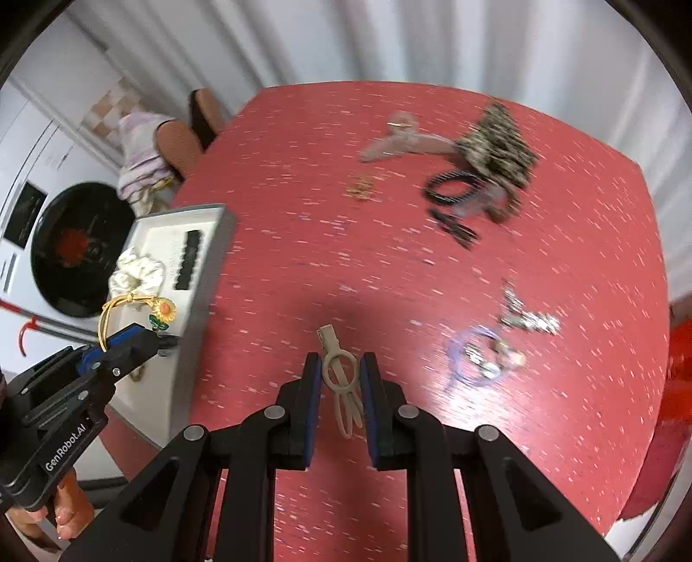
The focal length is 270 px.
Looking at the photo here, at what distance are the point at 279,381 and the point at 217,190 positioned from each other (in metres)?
0.28

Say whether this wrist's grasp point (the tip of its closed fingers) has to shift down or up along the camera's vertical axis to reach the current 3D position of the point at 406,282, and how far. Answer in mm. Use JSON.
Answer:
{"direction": "up", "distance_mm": 48}

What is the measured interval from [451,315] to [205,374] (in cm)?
25.4

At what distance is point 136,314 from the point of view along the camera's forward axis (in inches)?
12.21

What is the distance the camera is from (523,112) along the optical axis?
261mm

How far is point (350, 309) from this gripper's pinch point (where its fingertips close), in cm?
11.2

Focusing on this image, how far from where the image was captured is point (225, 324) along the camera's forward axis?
0.881 ft

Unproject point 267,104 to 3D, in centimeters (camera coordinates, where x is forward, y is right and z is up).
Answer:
(39.9, -13.3, 36.0)

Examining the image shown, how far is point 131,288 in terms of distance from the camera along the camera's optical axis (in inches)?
11.61

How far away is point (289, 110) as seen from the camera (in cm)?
37.0

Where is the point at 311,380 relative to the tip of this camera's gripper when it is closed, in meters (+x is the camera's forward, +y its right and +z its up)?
(-0.038, -0.011, 0.006)

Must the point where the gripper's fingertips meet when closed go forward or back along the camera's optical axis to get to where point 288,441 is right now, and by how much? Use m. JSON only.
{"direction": "back", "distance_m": 0.061}

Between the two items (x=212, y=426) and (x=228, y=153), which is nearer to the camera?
(x=212, y=426)

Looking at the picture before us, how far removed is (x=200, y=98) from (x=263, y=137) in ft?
1.20

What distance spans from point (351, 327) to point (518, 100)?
18.52 inches

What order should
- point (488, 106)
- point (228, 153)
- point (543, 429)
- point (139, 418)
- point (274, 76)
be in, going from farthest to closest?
point (274, 76), point (228, 153), point (139, 418), point (488, 106), point (543, 429)

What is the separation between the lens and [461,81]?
32.7 centimetres

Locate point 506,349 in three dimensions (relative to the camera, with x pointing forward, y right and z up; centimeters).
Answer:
(18.3, 13.5, -4.3)

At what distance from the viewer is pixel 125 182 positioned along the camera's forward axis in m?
0.52

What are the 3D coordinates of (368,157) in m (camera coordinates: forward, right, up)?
(0.276, 0.034, 0.157)

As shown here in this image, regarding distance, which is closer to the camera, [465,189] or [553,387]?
[553,387]

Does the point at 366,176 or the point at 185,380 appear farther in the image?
the point at 366,176

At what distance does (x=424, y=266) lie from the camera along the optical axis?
0.23m

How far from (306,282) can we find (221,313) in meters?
0.10

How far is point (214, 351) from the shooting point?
10.32 inches

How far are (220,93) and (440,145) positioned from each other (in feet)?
2.20

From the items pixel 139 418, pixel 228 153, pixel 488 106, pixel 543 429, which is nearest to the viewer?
pixel 543 429
